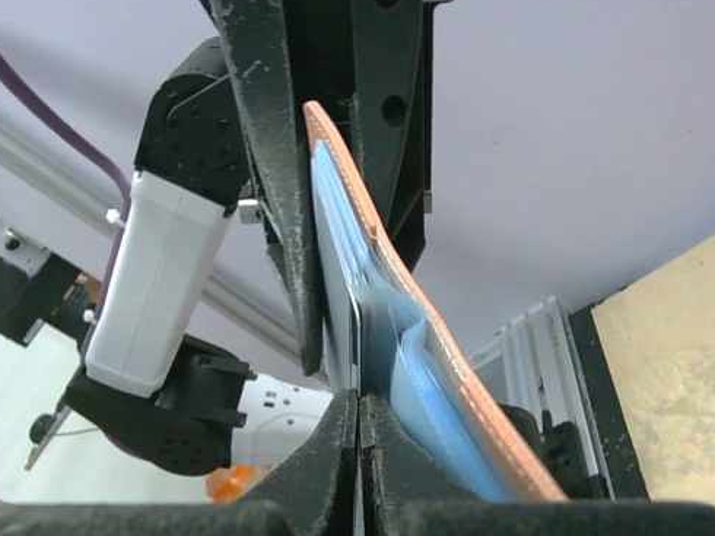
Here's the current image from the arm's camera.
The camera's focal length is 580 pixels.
Relative to the hand, does the brown cover at (523, 471) fall on the left or right?
Relative to the end effector, the brown cover at (523, 471) falls on the right.
Tell me the distance between the camera and the brown cover at (523, 471).
From the viewpoint of this photo, the brown cover at (523, 471) is 3.6 in away.
